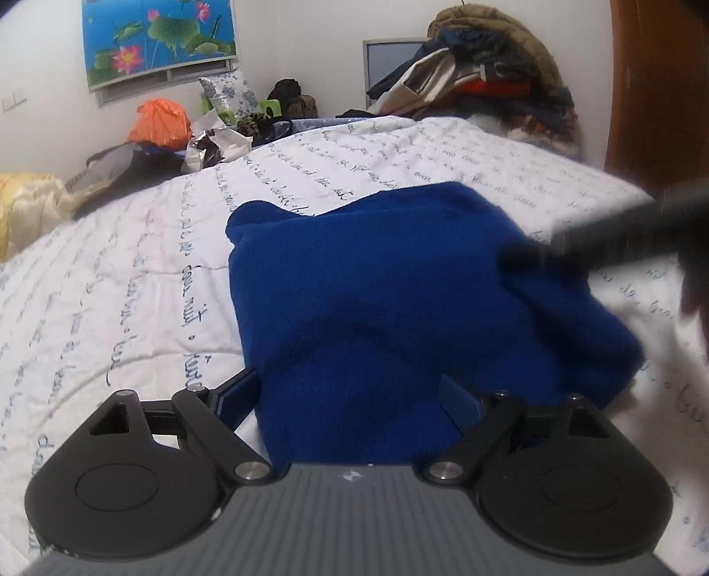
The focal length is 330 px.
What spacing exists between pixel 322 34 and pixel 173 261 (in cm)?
268.3

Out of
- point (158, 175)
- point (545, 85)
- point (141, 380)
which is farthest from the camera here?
point (545, 85)

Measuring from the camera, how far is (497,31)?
45.72 inches

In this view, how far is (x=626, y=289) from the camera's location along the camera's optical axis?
0.691 ft

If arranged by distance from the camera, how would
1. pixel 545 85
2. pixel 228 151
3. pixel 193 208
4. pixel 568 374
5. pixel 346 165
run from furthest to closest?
pixel 545 85 → pixel 228 151 → pixel 346 165 → pixel 193 208 → pixel 568 374

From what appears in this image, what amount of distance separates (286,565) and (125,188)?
0.81 metres

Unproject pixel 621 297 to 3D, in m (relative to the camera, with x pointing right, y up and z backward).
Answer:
(0.222, 0.000, -0.204)

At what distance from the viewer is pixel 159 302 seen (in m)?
0.25

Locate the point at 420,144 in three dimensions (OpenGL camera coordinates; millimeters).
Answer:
(142, 310, -610)

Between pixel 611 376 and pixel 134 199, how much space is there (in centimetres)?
73.5

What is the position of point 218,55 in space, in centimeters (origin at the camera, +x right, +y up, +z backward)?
(-100.4, 184.6, -186.6)

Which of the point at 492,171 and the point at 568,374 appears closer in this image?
the point at 568,374

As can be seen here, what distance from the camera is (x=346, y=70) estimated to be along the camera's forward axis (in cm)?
213.9

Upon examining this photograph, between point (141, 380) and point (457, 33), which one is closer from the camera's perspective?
point (141, 380)

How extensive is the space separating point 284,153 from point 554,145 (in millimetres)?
1464

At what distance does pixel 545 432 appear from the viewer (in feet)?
0.26

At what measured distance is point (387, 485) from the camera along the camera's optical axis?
5.6 cm

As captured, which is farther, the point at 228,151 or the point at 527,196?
the point at 228,151

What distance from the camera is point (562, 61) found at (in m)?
1.25

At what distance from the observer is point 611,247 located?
0.09m

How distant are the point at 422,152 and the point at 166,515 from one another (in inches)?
24.21

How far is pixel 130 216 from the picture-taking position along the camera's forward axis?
452mm

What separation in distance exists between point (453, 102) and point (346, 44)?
3.997 feet
